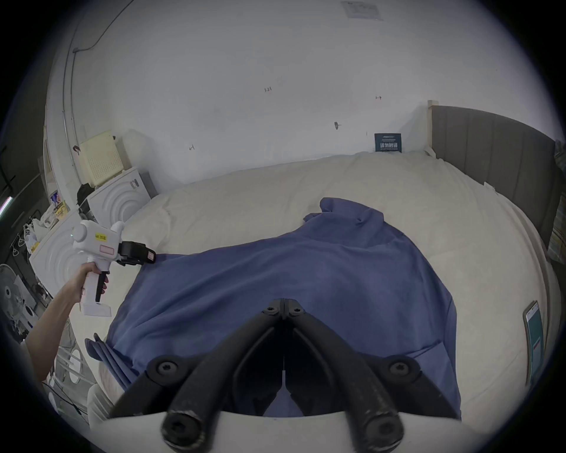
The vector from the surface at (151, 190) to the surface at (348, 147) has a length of 171.4 centimetres.
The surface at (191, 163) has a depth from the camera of 108.3 centimetres.
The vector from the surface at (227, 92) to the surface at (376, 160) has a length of 91.8 centimetres.
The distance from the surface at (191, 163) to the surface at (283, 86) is 84.0 centimetres.
